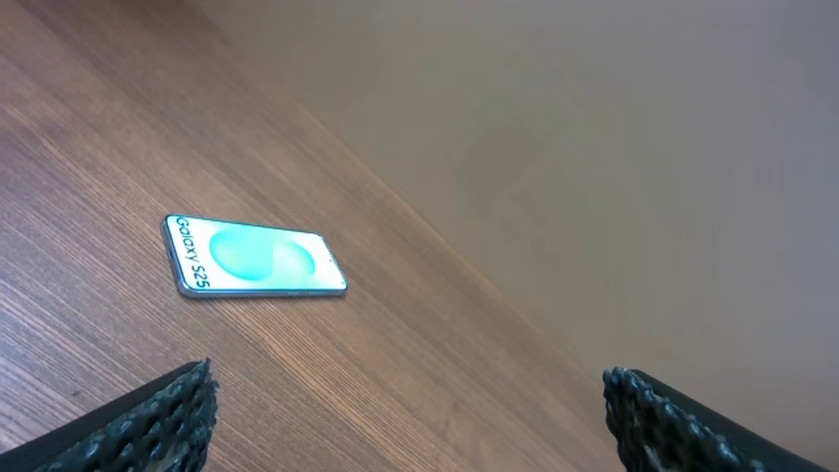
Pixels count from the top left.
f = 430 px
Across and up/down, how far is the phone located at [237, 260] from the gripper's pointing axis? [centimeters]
13.5 cm left, then 8.1 cm down.

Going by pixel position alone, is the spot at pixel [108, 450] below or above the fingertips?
Below.

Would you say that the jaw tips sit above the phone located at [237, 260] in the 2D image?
No.

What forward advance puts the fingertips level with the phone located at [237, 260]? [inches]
8.0 in.

